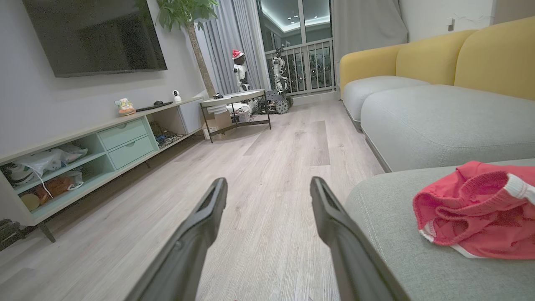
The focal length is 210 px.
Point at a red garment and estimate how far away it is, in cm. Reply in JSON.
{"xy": [474, 208], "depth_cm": 24.4}
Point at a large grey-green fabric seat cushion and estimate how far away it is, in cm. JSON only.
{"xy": [439, 275], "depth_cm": 25.1}
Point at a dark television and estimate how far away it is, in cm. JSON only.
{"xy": [95, 32], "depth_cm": 161.9}
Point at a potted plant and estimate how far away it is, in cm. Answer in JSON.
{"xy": [181, 11], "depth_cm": 247.5}
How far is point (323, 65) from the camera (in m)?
3.54
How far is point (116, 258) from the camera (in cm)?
89.3
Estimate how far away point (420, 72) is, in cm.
174.5
